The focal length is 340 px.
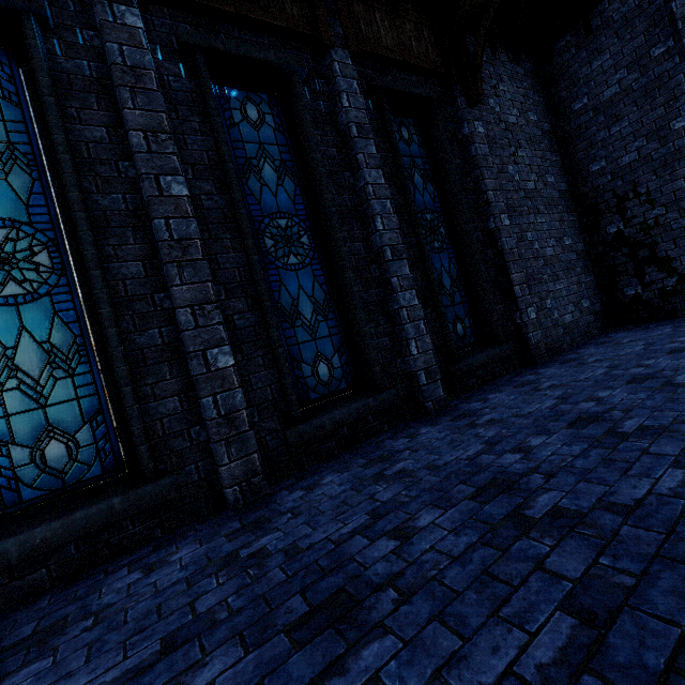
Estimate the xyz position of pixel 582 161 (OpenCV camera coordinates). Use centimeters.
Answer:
(590, -446, 841)

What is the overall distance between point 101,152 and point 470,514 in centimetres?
491

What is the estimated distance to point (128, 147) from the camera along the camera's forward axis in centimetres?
382

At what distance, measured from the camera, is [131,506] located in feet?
10.5

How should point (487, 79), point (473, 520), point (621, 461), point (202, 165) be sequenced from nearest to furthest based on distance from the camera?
1. point (473, 520)
2. point (621, 461)
3. point (202, 165)
4. point (487, 79)

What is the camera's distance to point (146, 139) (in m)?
3.66

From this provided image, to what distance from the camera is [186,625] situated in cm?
204

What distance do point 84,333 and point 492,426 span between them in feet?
15.0

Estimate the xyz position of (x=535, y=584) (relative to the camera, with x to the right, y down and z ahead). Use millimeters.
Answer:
(930, 1167, 1648)

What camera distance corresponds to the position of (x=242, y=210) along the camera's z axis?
14.0 ft

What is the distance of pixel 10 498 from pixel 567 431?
17.0 feet

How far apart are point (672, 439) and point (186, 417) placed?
14.3 ft

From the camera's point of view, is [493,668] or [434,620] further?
[434,620]

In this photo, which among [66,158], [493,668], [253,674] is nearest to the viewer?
[493,668]

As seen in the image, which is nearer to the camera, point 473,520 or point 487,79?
point 473,520

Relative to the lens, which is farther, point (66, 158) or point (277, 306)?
point (277, 306)

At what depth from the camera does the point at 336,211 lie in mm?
5129

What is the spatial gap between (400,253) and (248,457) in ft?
11.9

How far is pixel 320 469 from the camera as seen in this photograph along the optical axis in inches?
162

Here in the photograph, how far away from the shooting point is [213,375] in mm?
3650

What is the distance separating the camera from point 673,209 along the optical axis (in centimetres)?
730

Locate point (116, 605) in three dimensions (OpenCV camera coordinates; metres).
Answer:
(-1.62, 1.88, 2.45)

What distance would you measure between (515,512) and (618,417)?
6.05 ft
